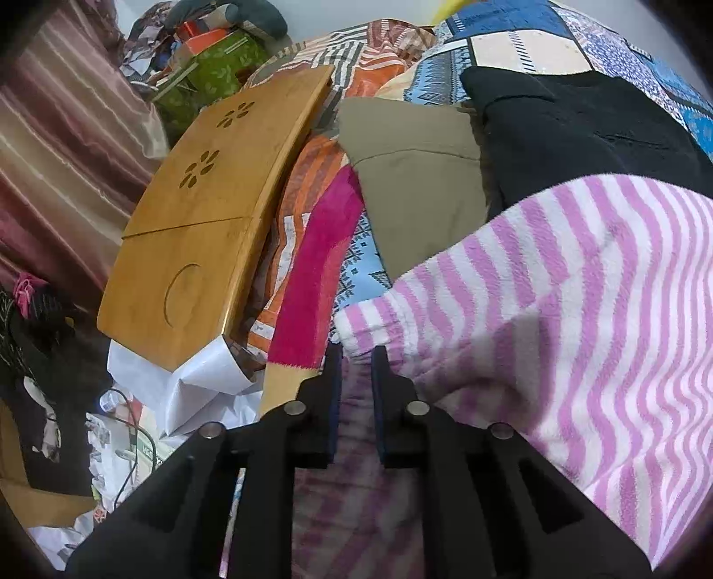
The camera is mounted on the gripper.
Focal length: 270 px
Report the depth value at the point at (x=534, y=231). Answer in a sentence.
The point at (x=534, y=231) sits 7.2 cm from the camera.

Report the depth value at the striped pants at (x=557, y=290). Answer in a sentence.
The striped pants at (x=557, y=290) sits 6.7 cm from the camera.

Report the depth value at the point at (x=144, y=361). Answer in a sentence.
The point at (x=144, y=361) sits 32.5 cm from the camera.

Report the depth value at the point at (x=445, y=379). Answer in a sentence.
The point at (x=445, y=379) sits 9.7 cm from the camera.

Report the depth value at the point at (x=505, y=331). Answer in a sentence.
The point at (x=505, y=331) sits 7.9 cm from the camera.

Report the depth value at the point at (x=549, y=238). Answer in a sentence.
The point at (x=549, y=238) sits 6.9 cm from the camera.

